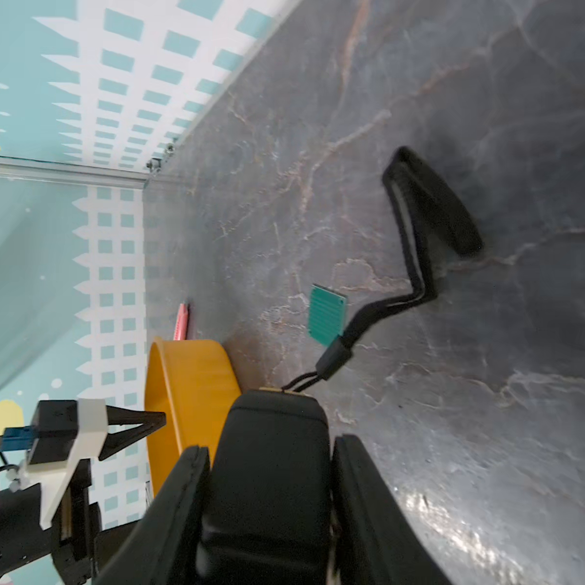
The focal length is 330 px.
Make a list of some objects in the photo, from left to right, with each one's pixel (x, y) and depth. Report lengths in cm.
yellow bowl: [194, 382], 27.2 cm
green square chip: [326, 313], 18.8 cm
black wrist strap: [422, 204], 13.3 cm

